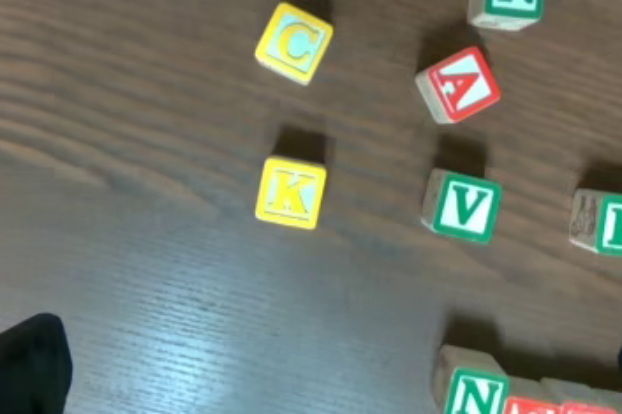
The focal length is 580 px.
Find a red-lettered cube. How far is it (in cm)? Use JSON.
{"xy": [455, 83], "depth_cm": 28.1}
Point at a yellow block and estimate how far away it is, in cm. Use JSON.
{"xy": [298, 34], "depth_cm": 27.6}
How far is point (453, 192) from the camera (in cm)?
28.3
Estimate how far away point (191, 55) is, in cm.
30.2
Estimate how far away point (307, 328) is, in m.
0.31
